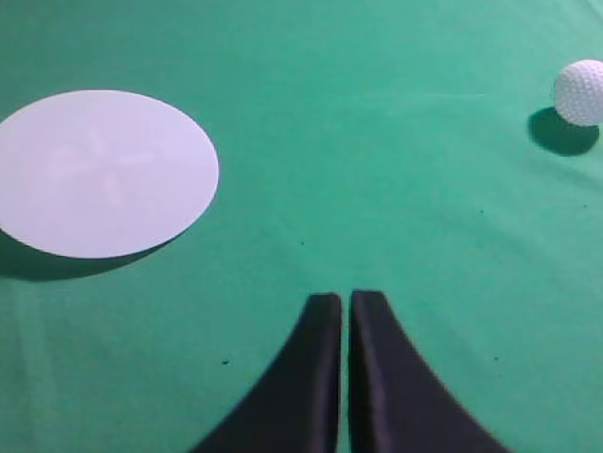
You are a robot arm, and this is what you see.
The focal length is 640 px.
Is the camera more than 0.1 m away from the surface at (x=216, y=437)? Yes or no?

no

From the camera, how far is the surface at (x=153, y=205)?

Around 0.332 m.

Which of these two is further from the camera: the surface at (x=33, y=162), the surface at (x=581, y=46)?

Farther: the surface at (x=581, y=46)

